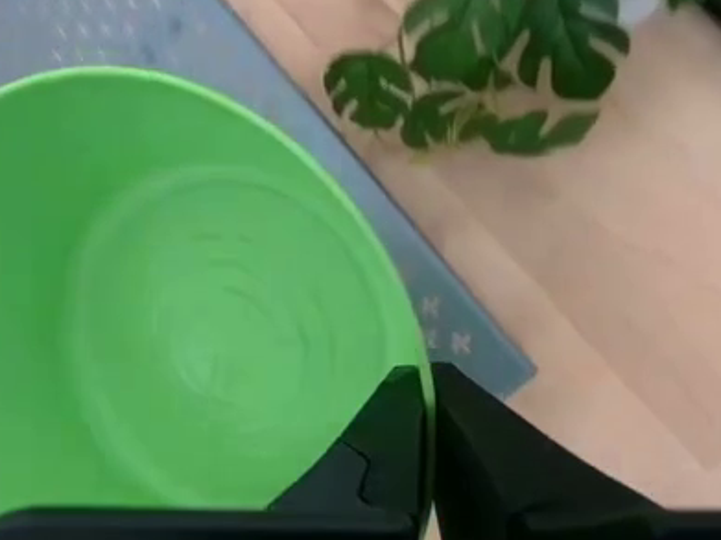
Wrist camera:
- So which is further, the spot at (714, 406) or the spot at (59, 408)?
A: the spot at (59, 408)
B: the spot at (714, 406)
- B
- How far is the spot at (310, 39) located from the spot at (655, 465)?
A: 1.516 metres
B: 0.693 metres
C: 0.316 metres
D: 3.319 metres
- C
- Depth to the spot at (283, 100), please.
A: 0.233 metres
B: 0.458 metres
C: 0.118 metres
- A
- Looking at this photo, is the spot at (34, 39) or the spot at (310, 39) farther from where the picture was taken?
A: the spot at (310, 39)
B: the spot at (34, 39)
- A
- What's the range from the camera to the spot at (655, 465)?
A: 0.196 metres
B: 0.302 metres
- B
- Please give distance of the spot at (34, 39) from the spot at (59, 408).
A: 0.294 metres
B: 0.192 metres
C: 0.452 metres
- B
